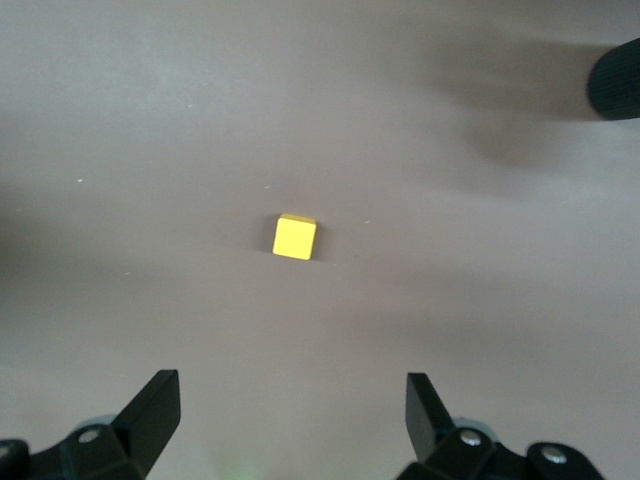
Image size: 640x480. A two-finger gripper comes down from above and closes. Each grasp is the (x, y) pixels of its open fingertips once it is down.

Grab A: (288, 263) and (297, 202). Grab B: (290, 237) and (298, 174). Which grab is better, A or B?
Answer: A

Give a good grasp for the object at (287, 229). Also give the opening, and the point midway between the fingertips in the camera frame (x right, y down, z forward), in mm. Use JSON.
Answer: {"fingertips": [[271, 229], [320, 239]], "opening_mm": 70, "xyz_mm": [-37, -10, 545]}

